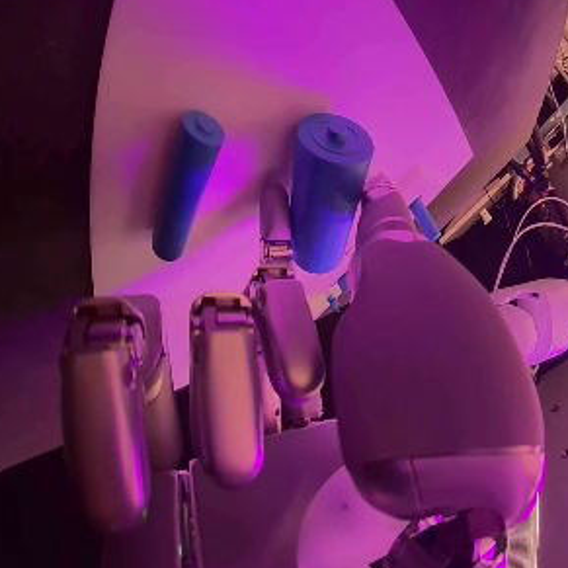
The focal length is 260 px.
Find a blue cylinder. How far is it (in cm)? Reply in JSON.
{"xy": [202, 137], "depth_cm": 6.8}
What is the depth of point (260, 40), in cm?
6.8
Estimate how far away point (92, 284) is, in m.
0.095
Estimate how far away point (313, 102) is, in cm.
10.2
